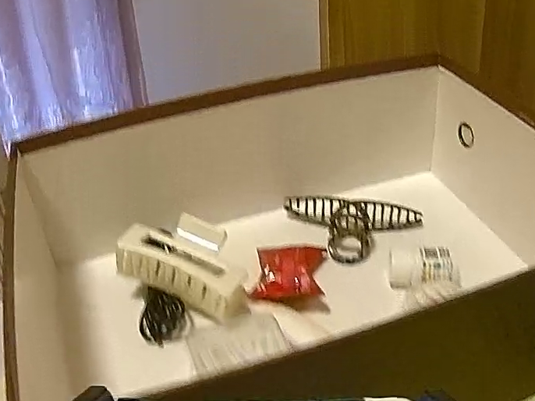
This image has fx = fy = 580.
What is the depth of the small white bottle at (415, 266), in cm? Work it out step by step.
True size ≈ 4.5 cm
Opposite edges: (389, 269), (454, 264)
Apparent size = √((454 - 389)² + (269 - 264)²) = 65 px
Depth = focal length · true size / apparent size = 580 · 4.5 / 65 = 40.2 cm
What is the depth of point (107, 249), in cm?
44.4
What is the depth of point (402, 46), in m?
0.75
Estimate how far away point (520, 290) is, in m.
0.24
